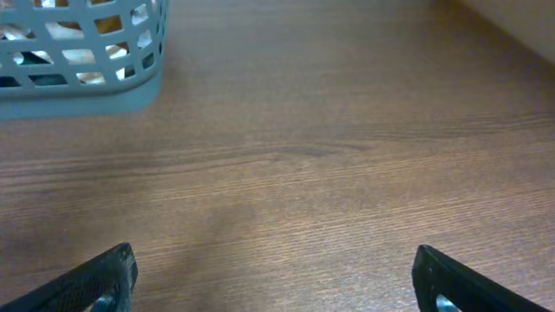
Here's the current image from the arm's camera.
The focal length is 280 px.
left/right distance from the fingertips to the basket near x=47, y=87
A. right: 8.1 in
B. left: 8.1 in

B. left: 8.1 in

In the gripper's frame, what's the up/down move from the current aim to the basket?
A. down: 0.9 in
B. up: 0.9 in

B. up: 0.9 in

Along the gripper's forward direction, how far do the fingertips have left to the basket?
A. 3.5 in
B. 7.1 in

B. 7.1 in

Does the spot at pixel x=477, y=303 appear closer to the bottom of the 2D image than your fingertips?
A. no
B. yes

B. yes

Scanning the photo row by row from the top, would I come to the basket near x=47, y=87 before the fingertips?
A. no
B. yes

B. yes

